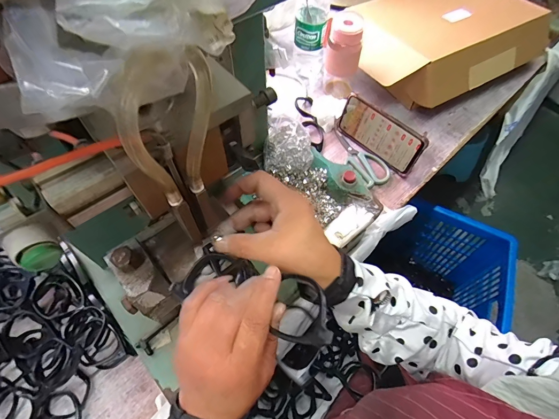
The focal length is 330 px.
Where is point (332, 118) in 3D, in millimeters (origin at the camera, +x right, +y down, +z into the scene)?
(104, -175, 621)

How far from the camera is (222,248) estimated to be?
0.926 feet

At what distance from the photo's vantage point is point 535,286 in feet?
4.024

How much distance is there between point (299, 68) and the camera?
715mm

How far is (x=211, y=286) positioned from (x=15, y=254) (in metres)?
0.125

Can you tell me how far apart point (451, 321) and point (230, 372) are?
228 millimetres

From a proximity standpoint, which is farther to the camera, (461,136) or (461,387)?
(461,136)

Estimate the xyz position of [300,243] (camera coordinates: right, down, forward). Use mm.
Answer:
(18, 28, 267)

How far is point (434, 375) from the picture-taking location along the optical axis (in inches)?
11.99

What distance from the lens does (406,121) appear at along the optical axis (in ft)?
2.230

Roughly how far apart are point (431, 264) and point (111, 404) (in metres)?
1.073

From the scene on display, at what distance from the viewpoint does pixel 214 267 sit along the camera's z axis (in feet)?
0.959

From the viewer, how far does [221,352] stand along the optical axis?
0.228 meters

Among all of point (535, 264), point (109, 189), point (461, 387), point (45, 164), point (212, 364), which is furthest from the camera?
point (535, 264)

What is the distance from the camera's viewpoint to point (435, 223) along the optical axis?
3.232 ft

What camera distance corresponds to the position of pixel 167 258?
0.994 feet

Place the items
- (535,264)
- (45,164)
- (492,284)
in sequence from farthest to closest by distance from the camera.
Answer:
(535,264)
(492,284)
(45,164)

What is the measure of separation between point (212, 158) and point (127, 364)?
33.6cm

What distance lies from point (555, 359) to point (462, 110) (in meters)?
0.567

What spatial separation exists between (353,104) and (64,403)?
1.977 feet

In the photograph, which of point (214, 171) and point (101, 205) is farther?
point (214, 171)

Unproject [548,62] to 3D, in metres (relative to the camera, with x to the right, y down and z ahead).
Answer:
(0.668, -0.366, 0.761)

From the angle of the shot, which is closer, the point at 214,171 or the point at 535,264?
the point at 214,171
